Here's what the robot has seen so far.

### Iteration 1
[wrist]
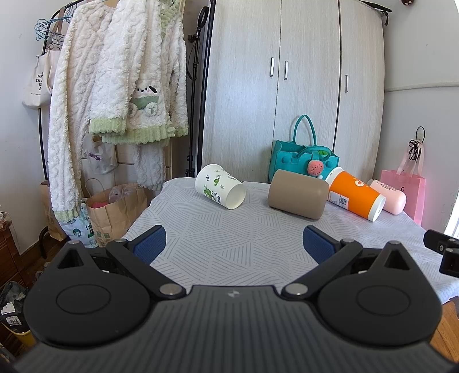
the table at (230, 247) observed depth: 11.2 in.

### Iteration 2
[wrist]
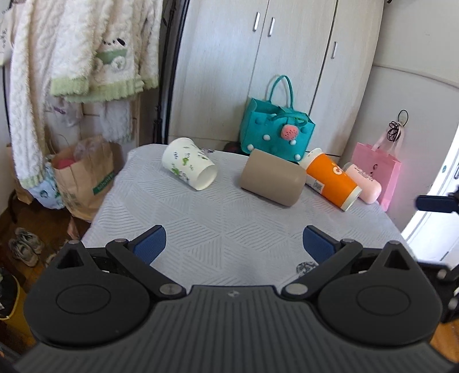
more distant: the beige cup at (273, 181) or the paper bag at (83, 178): The paper bag.
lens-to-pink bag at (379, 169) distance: 34.1 in.

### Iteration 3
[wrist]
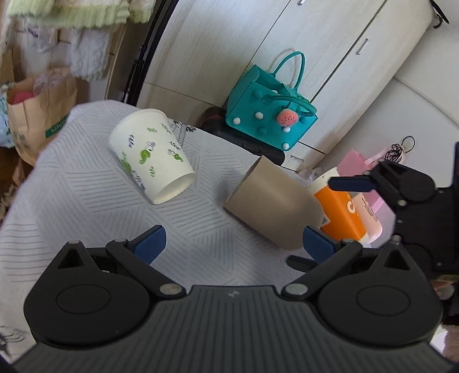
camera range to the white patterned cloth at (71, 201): 6.3 in.

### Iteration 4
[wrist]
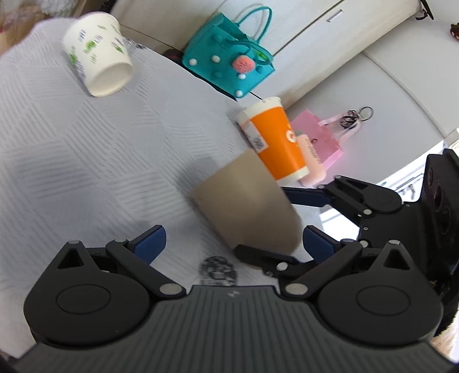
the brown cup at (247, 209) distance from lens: 7.2 in.
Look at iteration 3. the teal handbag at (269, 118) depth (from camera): 28.3 in.
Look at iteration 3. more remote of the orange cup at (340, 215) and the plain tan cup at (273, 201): The orange cup.

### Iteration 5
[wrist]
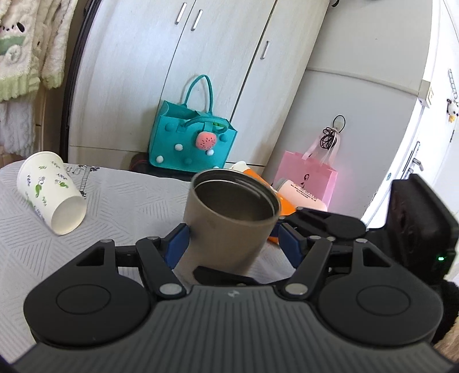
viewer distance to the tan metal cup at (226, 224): 5.3 in.
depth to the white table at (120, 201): 10.6 in.
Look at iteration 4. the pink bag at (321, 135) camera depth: 36.8 in.
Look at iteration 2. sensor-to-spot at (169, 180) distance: 14.7 in.
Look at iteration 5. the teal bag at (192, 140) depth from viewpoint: 28.7 in.
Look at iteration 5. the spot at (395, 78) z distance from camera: 24.8 in.
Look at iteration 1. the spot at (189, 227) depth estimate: 12.7 in.
